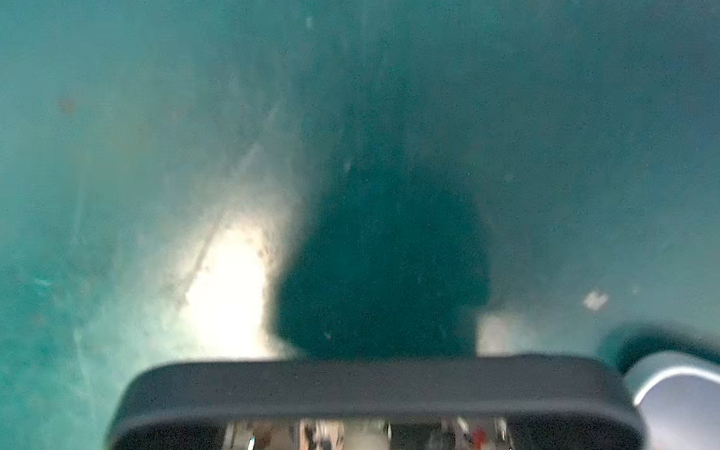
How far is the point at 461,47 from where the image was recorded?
10.1cm

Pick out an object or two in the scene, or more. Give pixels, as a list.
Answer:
- cased phone (370,385)

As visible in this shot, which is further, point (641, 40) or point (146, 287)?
point (146, 287)

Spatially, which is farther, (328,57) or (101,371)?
(101,371)

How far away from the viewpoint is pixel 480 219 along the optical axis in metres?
0.113

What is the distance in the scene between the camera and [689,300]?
11.7cm

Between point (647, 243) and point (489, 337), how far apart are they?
0.156 feet

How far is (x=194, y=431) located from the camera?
0.231 ft

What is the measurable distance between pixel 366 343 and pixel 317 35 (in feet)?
0.260

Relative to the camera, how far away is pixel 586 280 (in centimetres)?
11.7

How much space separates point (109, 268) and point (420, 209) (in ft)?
0.290

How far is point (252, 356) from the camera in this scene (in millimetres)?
128

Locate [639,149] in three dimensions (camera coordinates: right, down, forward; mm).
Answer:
(70, -18, 106)

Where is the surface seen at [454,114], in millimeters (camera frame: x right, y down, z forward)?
(24, -26, 105)

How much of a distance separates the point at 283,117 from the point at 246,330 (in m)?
0.058

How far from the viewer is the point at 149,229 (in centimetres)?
11.8

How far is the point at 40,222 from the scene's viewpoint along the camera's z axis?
0.119 meters
